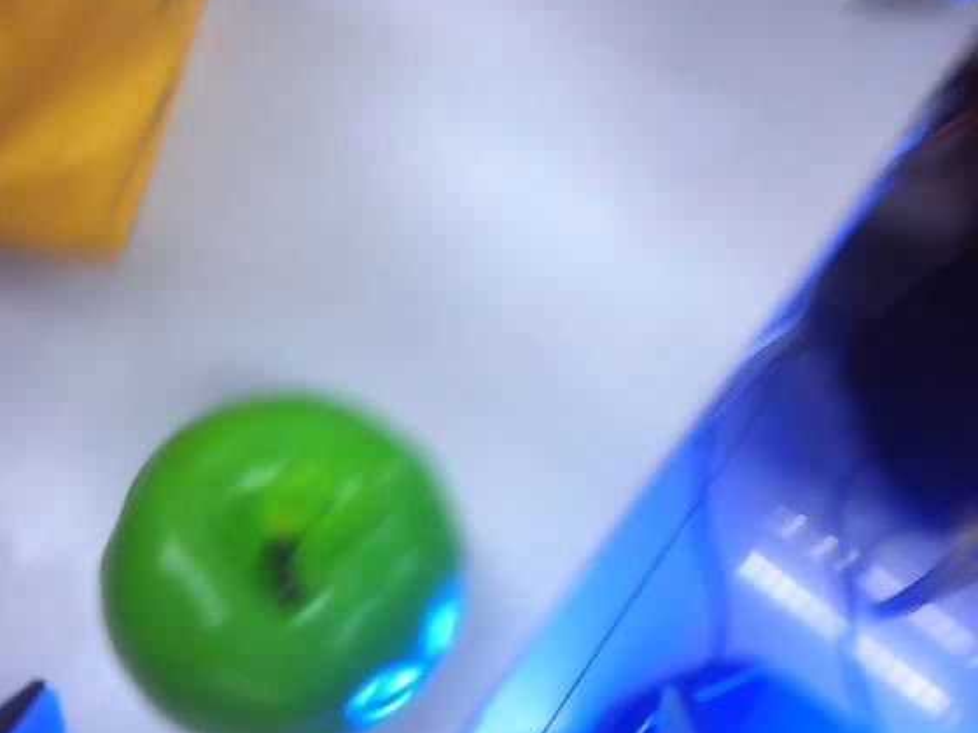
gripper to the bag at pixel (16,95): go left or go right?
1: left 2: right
1: left
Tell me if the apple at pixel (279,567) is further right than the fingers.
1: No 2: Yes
1: No
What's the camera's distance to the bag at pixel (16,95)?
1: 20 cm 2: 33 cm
1: 20 cm
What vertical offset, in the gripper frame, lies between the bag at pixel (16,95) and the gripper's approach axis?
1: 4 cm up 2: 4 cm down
1: 4 cm up
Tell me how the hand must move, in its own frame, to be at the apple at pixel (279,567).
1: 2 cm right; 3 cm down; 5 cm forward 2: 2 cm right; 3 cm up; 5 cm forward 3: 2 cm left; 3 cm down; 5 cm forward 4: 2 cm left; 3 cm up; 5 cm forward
3: 2 cm left; 3 cm down; 5 cm forward
